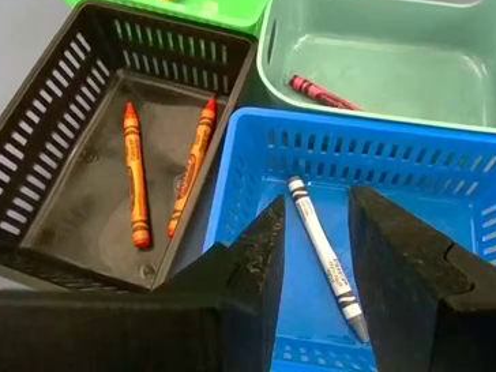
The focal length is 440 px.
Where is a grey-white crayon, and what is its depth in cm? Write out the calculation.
Pixel: (345, 296)
Opposite edges: (291, 179), (366, 341)
Size in the image = sqrt((366 - 291)^2 + (341 - 179)^2) = 179 px
Actual size: about 9.0 cm
Depth = focal length * actual size / size in the image = 440 * 9.0 / 179 = 22.1 cm
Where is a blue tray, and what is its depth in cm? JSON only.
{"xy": [472, 180], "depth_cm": 23.3}
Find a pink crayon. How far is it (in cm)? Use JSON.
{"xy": [314, 91], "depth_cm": 27.9}
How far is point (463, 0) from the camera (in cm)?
32.6
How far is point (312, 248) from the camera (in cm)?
23.9
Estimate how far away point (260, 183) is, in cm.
25.3
